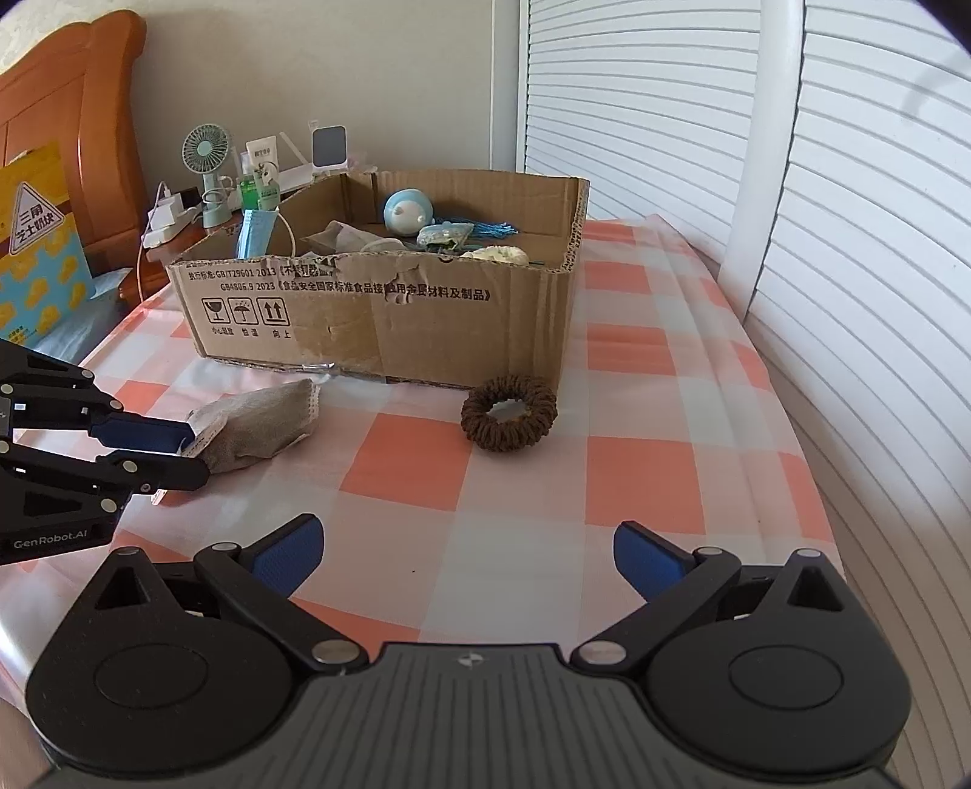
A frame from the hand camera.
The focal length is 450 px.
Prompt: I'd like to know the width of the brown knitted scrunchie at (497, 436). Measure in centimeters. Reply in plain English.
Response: The physical width of the brown knitted scrunchie at (497, 436) comes out to 4.8 centimeters.

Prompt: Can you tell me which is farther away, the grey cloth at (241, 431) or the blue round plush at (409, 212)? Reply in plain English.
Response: Seen from the camera, of the grey cloth at (241, 431) and the blue round plush at (409, 212) the further one is the blue round plush.

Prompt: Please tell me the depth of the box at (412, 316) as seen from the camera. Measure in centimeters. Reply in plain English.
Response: Seen from the camera, the box at (412, 316) lies at a depth of 22.6 centimeters.

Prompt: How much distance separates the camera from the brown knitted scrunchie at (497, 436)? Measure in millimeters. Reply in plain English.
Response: The brown knitted scrunchie at (497, 436) sits 213 millimeters from the camera.

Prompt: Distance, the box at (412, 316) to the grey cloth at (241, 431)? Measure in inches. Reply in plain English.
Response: The box at (412, 316) and the grey cloth at (241, 431) are 4.2 inches apart.

